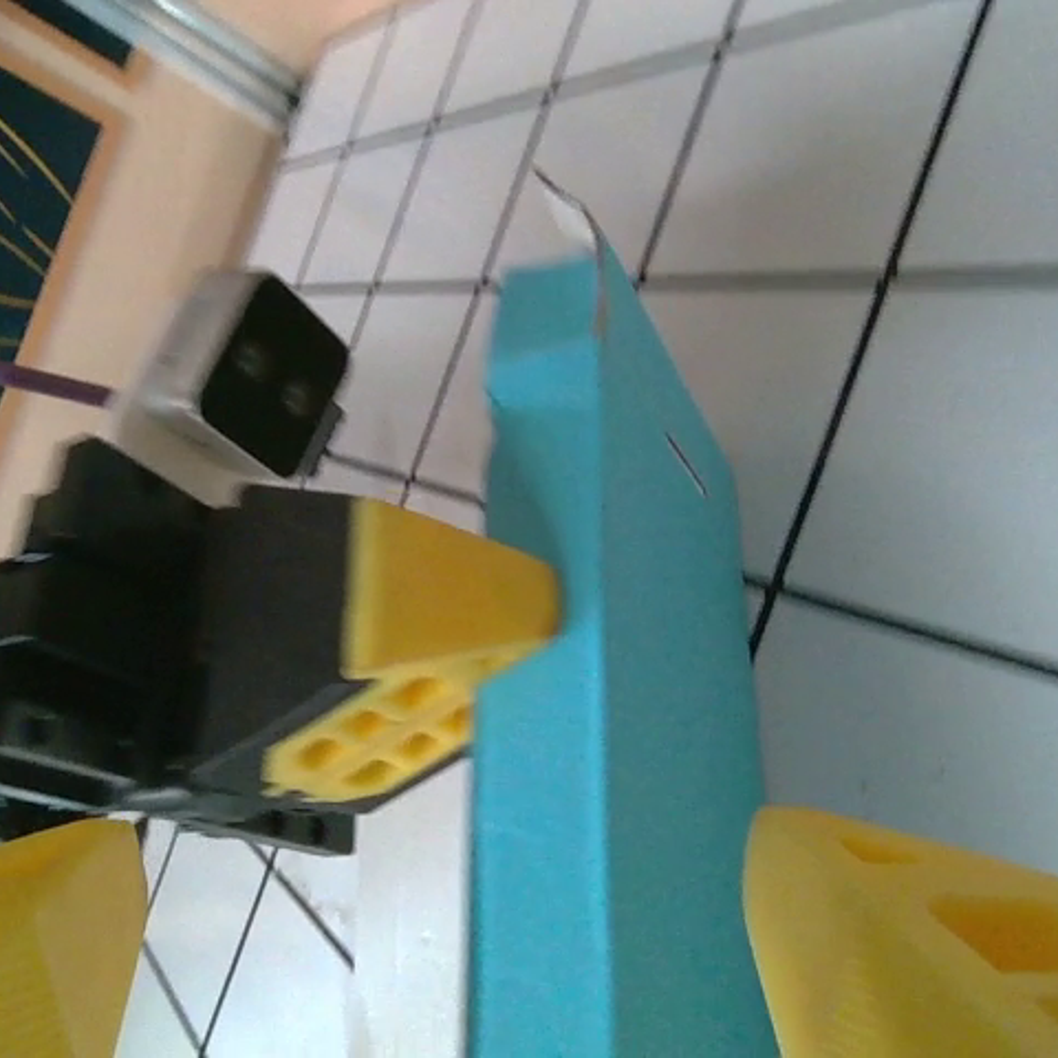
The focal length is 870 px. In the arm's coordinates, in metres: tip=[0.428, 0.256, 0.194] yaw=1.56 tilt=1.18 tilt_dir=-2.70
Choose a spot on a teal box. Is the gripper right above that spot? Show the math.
Teal box: at (620, 783)
Where the gripper would land: (1004, 939)
Offset right in the picture ~ -0.014 m
Offset up in the picture ~ 0.019 m
Picture right, in the arm's axes = (cos(yaw), sin(yaw)) = (cos(1.56), sin(1.56)) = (0.011, 1.000)
Picture up, in the arm's axes = (-sin(yaw), cos(yaw)) = (-1.000, 0.011)
Move = offset right * picture right + offset up * picture up = -0.014 * (0.011, 1.000) + 0.019 * (-1.000, 0.011) = (-0.019, -0.014) m
Target = tip + move = (0.428, 0.256) + (-0.019, -0.014) = (0.409, 0.242) m
Length of the move = sqrt((-0.019)**2 + (-0.014)**2) = 0.024 m
Lined up (within 0.02 m)? 0.024 >= 0.02, so no
